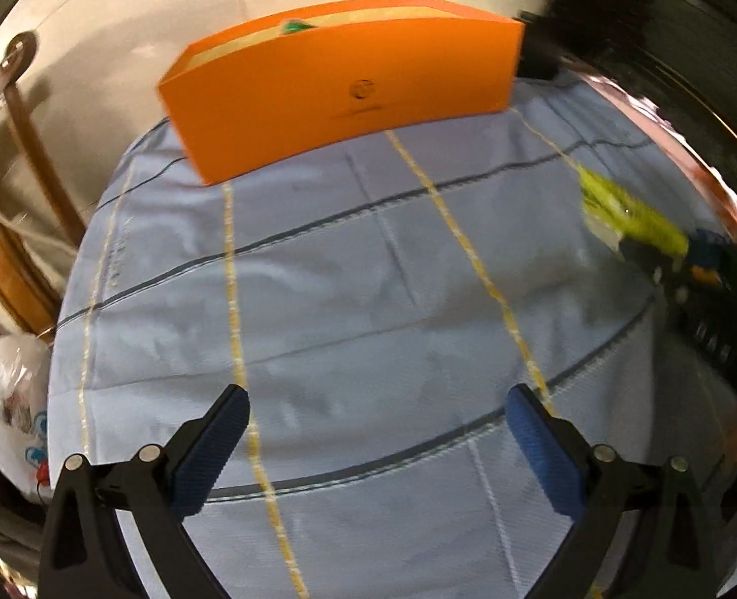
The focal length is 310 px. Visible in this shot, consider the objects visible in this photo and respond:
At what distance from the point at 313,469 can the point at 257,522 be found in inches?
1.86

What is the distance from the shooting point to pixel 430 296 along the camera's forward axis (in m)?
0.185

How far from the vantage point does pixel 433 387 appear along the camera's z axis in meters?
0.161

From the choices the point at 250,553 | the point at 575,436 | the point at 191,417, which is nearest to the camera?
the point at 575,436

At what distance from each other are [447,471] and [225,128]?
292mm

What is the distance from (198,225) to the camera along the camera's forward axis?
0.232m

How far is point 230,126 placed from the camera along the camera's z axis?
0.711 feet

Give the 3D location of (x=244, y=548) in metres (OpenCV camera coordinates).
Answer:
(-0.070, 0.137, 0.122)

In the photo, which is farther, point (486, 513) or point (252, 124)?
point (252, 124)

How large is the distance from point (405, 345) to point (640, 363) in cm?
16.5

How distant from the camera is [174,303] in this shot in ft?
0.650

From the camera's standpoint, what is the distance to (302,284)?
19.6 centimetres

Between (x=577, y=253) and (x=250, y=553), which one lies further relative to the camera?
(x=577, y=253)

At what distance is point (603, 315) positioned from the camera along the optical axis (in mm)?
167

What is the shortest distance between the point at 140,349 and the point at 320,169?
203 mm

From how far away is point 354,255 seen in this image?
0.203 meters

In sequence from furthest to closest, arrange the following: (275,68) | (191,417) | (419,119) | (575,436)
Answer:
(419,119) → (275,68) → (191,417) → (575,436)

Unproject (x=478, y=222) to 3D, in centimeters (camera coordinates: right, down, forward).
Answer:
(7.7, -5.4, 20.8)

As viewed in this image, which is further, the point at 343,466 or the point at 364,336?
the point at 364,336

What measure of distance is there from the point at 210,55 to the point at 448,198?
1.202 feet

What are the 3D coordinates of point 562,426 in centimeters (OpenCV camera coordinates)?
(5.6, 3.7, 7.2)

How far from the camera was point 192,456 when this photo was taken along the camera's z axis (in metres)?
0.066

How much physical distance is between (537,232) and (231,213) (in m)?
0.239
